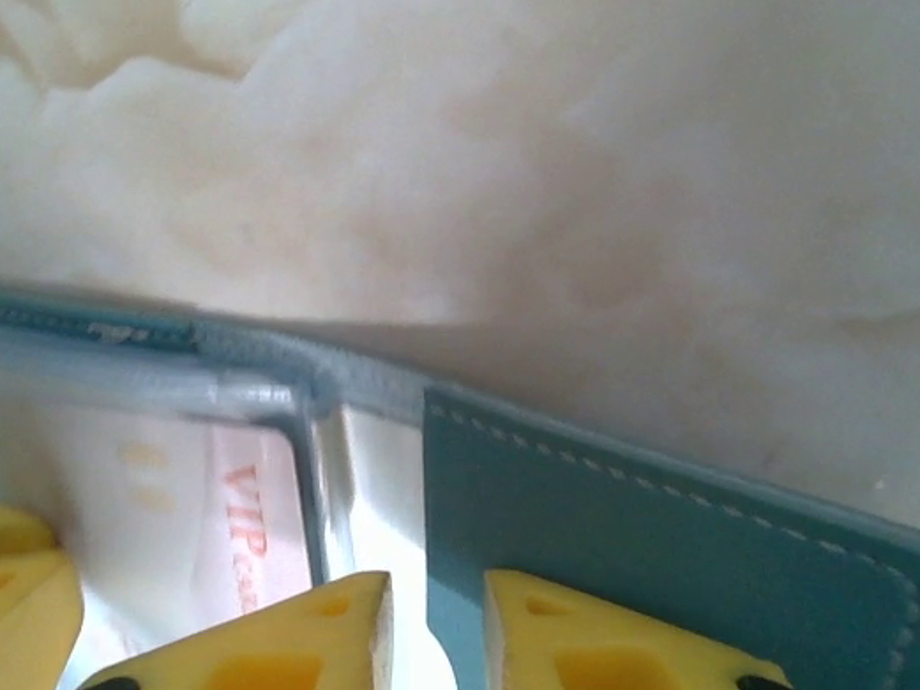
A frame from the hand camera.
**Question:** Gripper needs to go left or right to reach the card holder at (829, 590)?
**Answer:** right

